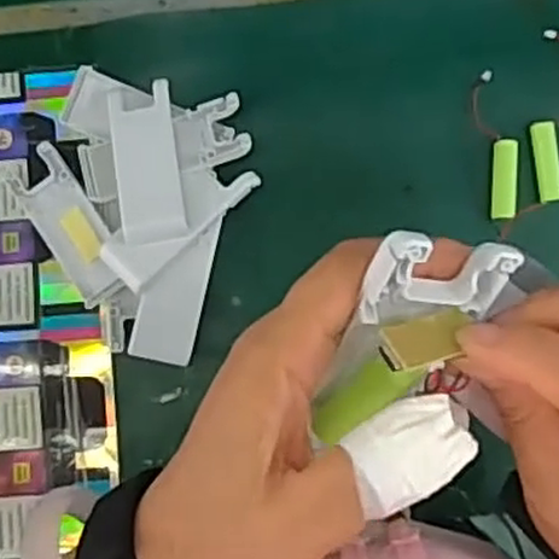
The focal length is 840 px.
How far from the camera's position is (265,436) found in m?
0.238

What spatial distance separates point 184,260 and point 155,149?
0.234ft

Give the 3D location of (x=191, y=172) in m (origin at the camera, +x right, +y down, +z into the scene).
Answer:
(-0.055, -0.066, 0.516)

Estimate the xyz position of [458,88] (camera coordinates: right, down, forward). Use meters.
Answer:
(0.113, -0.121, 0.540)

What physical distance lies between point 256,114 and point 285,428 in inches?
12.76

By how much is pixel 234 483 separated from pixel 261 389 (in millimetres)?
28

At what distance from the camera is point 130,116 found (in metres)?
0.523

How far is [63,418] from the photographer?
1.748 ft

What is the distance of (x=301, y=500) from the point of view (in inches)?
9.00

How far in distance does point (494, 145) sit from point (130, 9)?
252mm

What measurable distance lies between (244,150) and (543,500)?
1.007ft

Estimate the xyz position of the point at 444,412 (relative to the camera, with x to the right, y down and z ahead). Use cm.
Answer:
(4.3, 3.5, 22.4)

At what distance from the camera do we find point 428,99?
540 millimetres

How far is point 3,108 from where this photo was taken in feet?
1.776

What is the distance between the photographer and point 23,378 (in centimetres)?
53.3

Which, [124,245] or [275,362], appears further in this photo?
[124,245]

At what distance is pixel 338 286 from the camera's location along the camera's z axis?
25.0 centimetres

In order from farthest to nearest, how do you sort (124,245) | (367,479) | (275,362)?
(124,245)
(275,362)
(367,479)

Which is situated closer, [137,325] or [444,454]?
[444,454]

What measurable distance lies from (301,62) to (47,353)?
0.812 ft

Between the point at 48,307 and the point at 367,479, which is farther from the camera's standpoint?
the point at 48,307

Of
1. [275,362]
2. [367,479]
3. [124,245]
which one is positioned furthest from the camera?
[124,245]

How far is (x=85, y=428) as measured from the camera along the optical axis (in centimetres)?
53.2
